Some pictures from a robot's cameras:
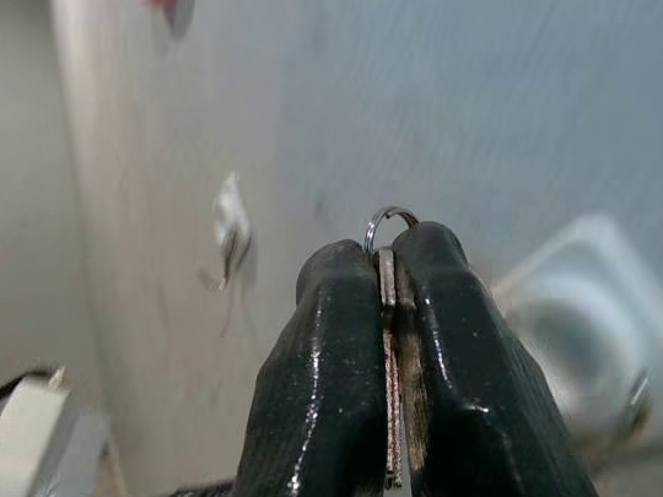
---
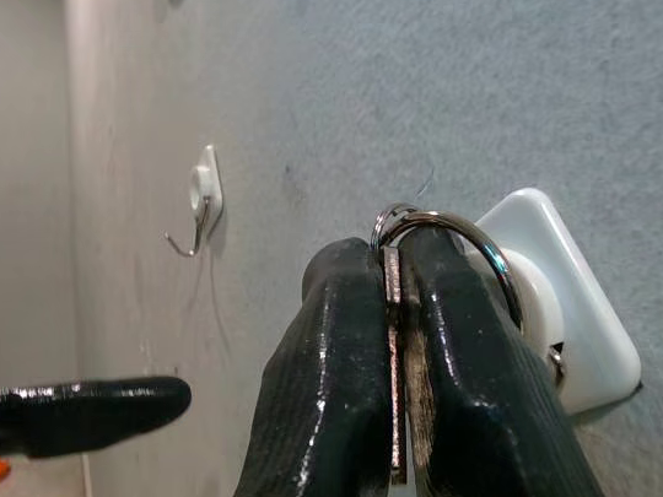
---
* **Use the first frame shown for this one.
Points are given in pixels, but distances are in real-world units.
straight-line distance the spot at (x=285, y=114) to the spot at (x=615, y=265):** 15.0 centimetres
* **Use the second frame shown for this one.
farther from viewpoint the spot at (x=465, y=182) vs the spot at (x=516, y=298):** The spot at (x=465, y=182)
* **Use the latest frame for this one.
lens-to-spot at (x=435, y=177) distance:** 11.8 centimetres
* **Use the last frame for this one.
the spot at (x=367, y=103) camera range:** 14.2 centimetres
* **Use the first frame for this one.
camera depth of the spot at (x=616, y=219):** 9.0 centimetres
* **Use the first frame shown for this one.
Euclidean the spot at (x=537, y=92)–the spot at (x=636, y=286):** 4.4 centimetres
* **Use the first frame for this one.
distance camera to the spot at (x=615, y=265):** 8.9 centimetres
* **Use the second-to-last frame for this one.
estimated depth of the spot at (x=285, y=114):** 20.7 centimetres
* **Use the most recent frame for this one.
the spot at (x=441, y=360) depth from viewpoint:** 6.4 centimetres
